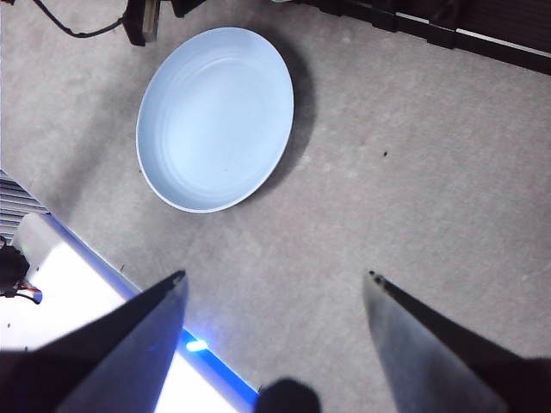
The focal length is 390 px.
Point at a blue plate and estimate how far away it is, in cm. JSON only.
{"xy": [215, 117], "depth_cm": 43.4}
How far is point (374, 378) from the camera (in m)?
0.329
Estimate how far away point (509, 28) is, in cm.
31.0
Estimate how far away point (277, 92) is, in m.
0.398
